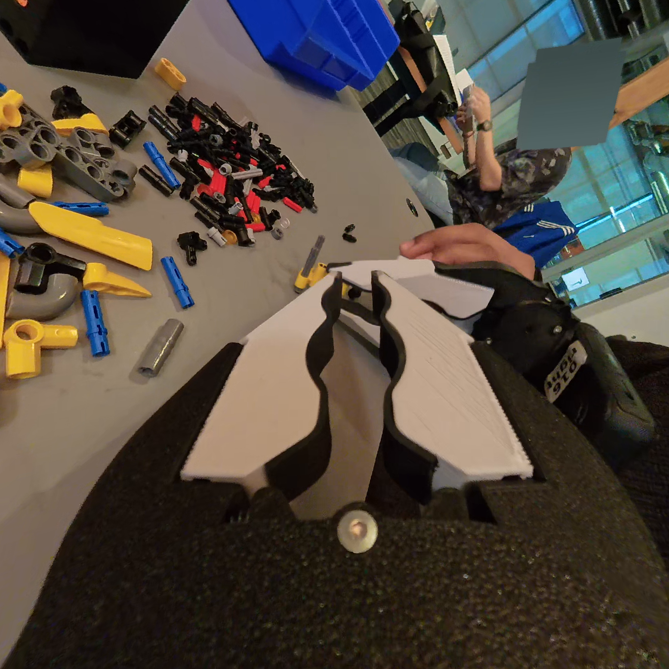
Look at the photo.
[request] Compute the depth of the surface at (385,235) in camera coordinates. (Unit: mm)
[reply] 390
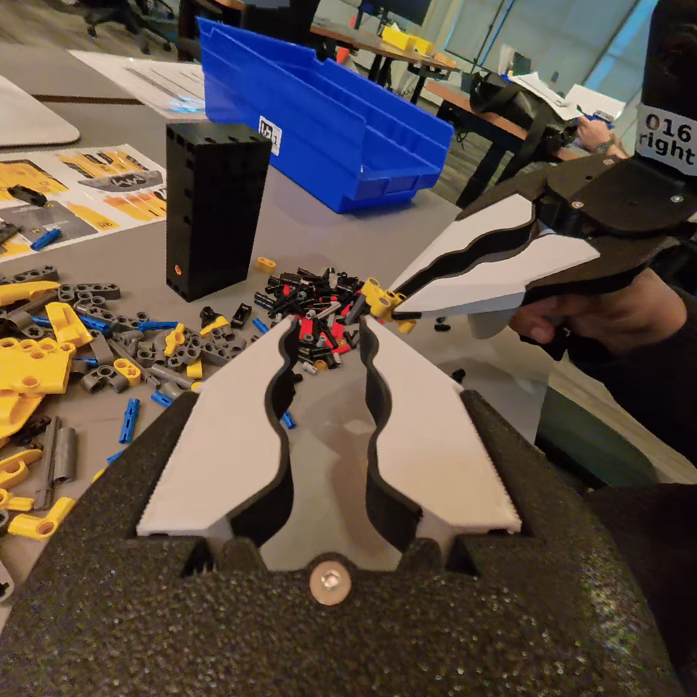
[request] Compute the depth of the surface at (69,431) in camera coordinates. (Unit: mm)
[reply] 154
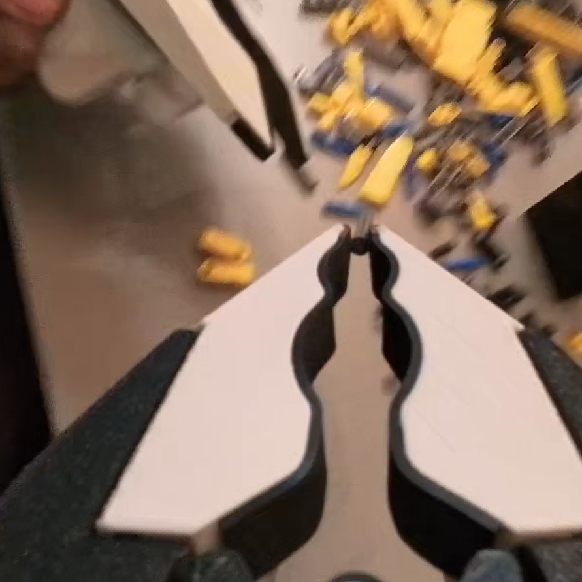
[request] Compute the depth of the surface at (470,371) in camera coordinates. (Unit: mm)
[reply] 84
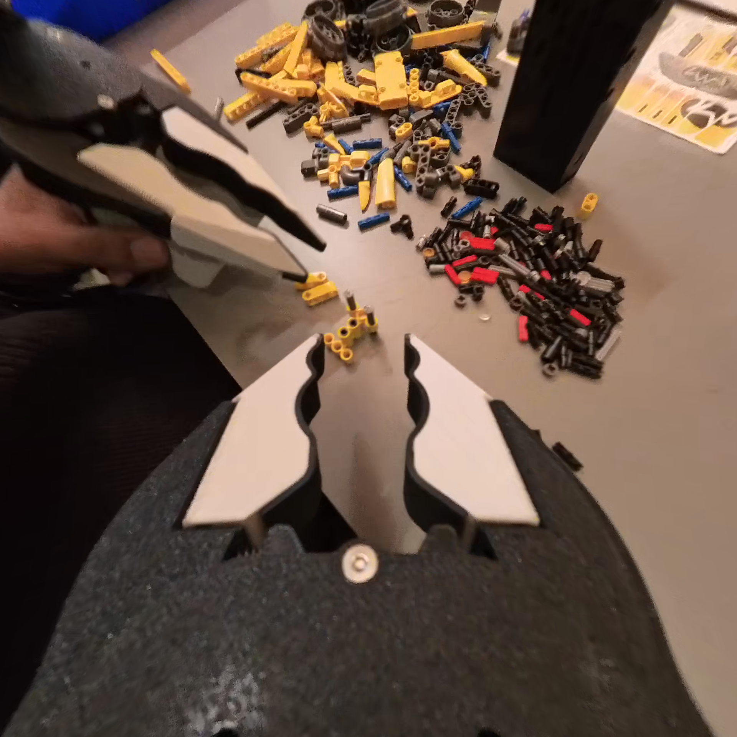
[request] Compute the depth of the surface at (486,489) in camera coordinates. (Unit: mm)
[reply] 69
